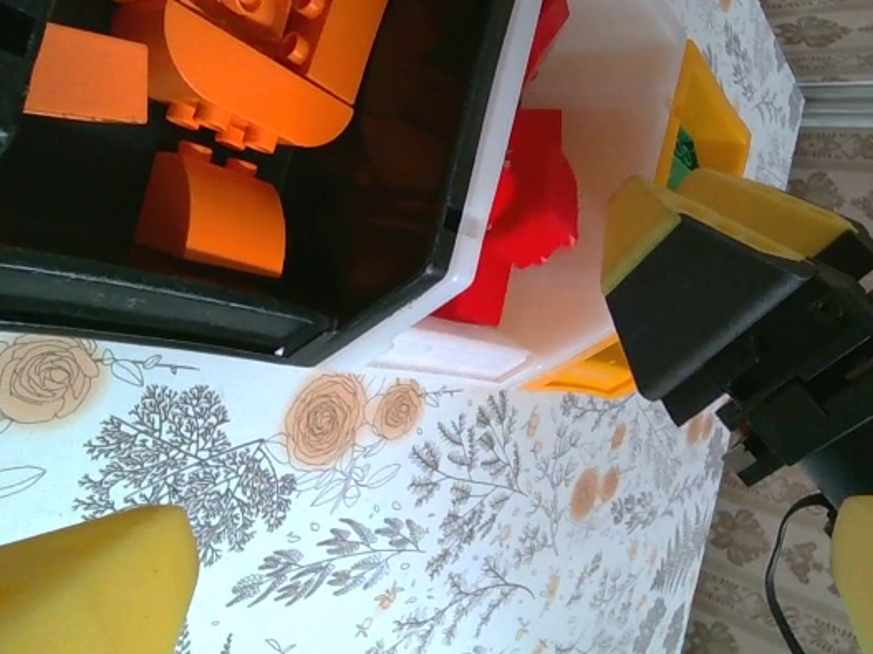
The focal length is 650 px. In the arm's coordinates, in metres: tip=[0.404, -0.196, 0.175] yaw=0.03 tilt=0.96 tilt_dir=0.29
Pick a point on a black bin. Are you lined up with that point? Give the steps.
Black bin: at (164, 302)
Where the gripper would land if lowered straight down: (71, 344)
Offset right in the picture ≈ 0.009 m
Offset up in the picture ≈ 0.017 m
Picture right, in the arm's axes = (cos(yaw), sin(yaw)) = (cos(0.03), sin(0.03)) = (1.000, 0.030)
Picture up, in the arm's axes = (-sin(yaw), cos(yaw)) = (-0.030, 1.000)
Move = offset right * picture right + offset up * picture up = 0.009 * (1.000, 0.030) + 0.017 * (-0.030, 1.000) = (0.008, 0.017) m
New position = tip + move = (0.404, -0.196) + (0.008, 0.017) = (0.412, -0.179) m
Length of the move = sqrt(0.008^2 + 0.017^2) = 0.019 m
Lined up (within 0.02 m)? 0.019 < 0.02, so yes
